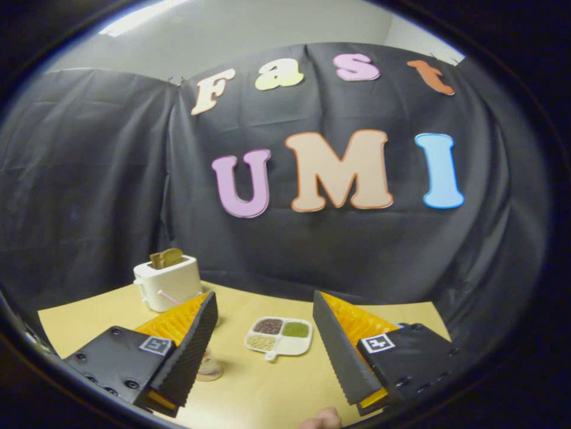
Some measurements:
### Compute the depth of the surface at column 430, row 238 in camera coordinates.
About 50.9 cm.

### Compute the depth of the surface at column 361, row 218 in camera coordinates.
About 60.1 cm.

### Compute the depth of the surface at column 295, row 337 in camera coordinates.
About 36.3 cm.

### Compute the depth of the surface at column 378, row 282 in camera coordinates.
About 58.6 cm.

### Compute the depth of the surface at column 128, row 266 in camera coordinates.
About 76.2 cm.

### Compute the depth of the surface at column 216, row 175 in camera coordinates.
About 80.9 cm.

